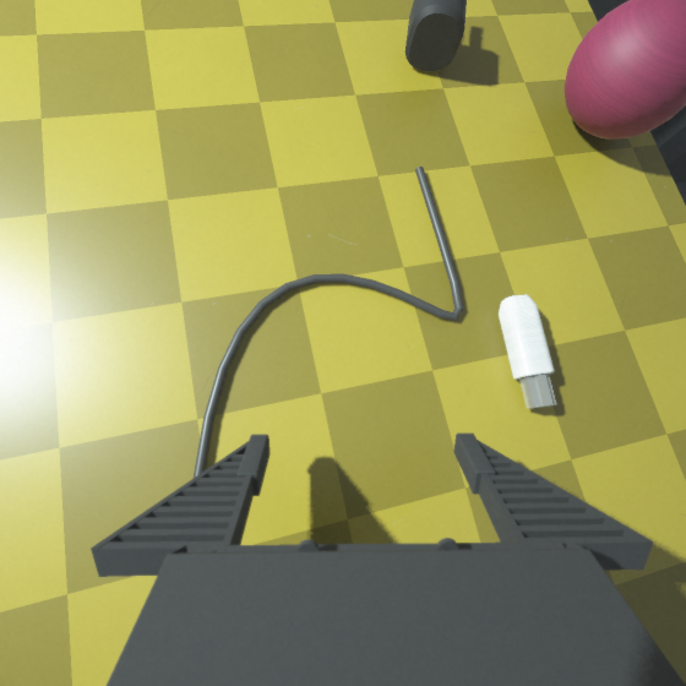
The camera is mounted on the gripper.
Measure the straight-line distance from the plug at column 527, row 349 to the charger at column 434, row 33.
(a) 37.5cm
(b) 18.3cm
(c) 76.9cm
b
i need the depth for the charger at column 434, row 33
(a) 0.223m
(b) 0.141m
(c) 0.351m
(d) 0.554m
a
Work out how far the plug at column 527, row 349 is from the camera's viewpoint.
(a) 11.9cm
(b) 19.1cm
b
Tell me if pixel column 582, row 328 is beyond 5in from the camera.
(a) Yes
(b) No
a
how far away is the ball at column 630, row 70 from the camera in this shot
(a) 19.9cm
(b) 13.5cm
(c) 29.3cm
a
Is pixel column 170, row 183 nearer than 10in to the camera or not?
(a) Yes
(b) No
a
